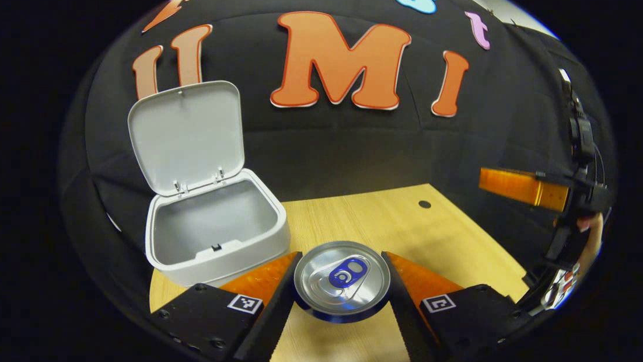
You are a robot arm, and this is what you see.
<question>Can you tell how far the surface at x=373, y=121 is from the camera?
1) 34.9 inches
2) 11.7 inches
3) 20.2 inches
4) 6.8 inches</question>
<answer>3) 20.2 inches</answer>
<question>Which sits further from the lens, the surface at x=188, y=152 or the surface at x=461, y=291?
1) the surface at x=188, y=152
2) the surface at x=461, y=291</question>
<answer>1) the surface at x=188, y=152</answer>
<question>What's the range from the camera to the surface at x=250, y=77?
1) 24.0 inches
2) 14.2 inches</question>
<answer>2) 14.2 inches</answer>
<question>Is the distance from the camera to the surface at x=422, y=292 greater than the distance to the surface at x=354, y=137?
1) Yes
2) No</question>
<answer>2) No</answer>
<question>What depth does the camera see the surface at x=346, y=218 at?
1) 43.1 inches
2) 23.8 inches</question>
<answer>2) 23.8 inches</answer>
